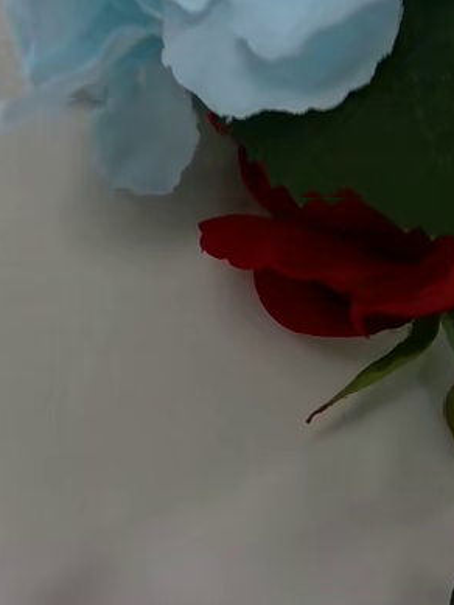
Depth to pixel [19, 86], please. 5.9 inches
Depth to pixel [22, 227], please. 5.7 inches
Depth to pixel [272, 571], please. 5.8 inches
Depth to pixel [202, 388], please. 5.9 inches
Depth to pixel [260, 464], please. 5.9 inches
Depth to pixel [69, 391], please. 5.6 inches
